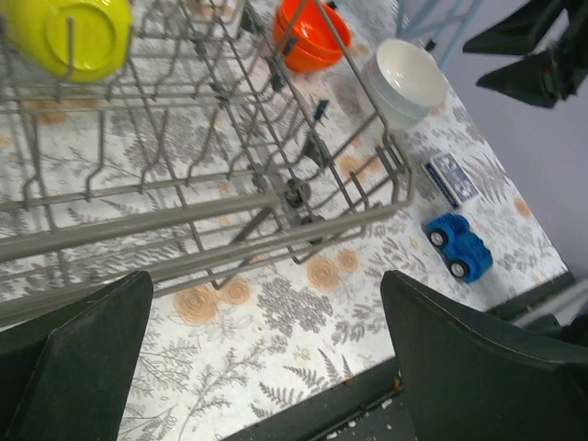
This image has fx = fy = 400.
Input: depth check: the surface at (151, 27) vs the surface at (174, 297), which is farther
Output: surface at (151, 27)
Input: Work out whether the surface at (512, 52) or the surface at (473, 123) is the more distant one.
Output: surface at (473, 123)
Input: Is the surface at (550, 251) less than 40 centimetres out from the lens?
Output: no
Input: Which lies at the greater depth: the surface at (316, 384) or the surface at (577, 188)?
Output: surface at (577, 188)
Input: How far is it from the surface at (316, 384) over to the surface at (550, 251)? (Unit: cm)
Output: 53.2
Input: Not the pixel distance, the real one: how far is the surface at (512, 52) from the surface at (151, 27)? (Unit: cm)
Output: 41.1
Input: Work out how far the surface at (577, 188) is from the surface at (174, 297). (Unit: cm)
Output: 71.8
